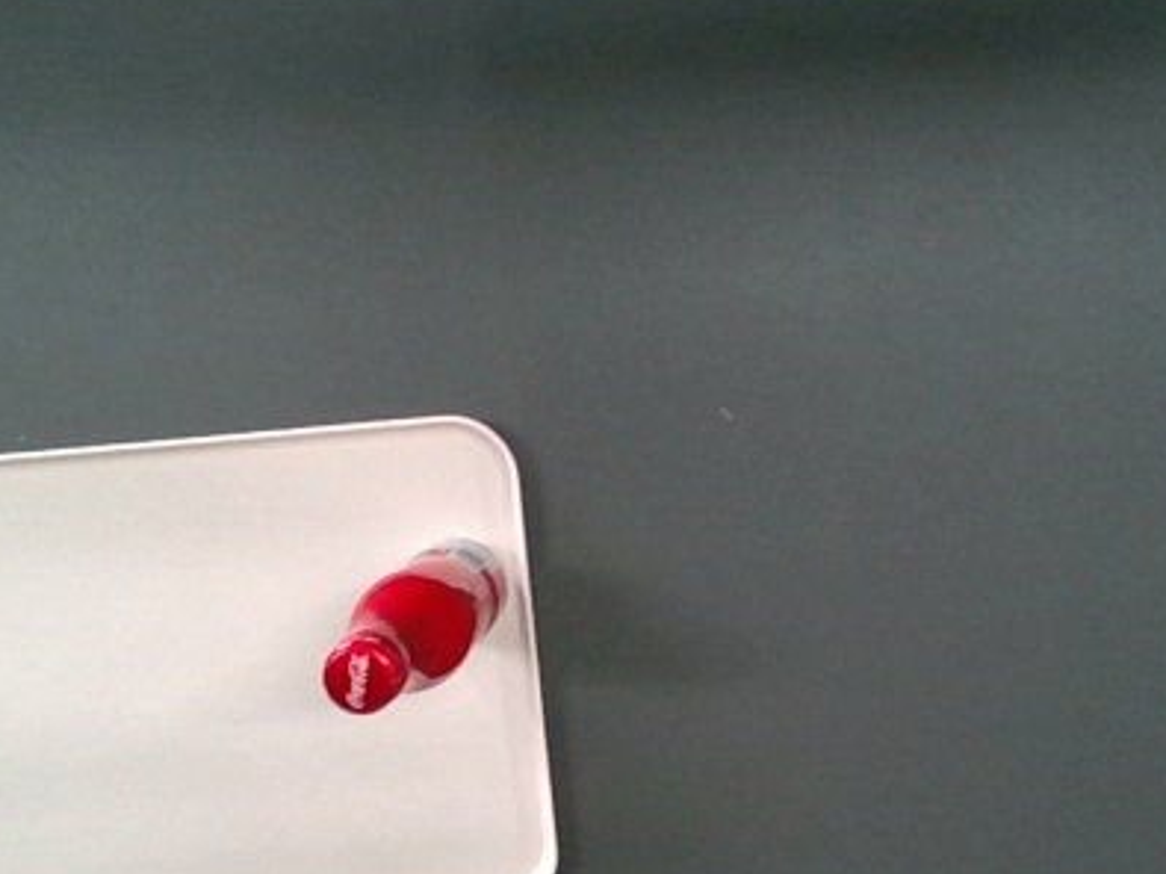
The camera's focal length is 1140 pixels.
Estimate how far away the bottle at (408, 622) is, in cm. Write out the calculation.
Real size ~ 5.0 cm
Opposite edges: (372, 586), (454, 668)
Size in pixels = sqrt((454 - 372)**2 + (668 - 586)**2) = 116 px
Depth = focal length * real size / size in pixels = 1140 * 5.0 / 116 = 49.1 cm
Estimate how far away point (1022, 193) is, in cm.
56.5
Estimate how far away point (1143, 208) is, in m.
0.57
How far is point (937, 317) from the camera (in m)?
0.57
